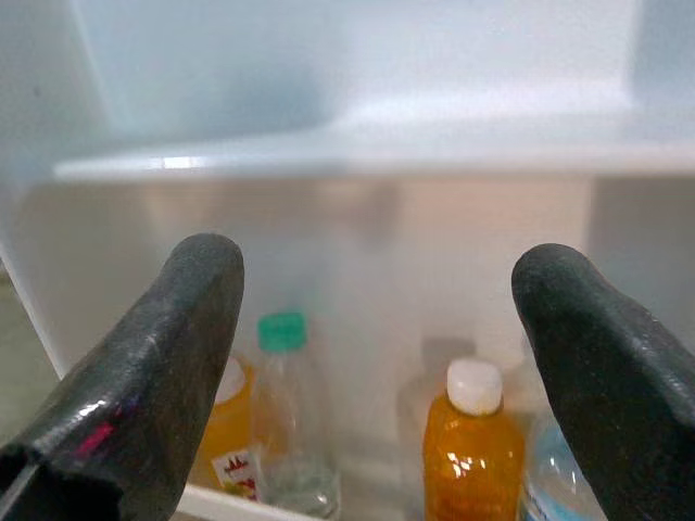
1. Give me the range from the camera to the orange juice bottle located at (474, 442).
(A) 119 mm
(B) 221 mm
B
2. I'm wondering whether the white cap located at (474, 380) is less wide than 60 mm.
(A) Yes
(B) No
A
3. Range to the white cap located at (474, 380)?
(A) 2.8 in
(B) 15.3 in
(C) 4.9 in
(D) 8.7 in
D
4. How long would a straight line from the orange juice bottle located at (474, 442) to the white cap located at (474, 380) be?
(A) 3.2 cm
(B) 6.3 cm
A
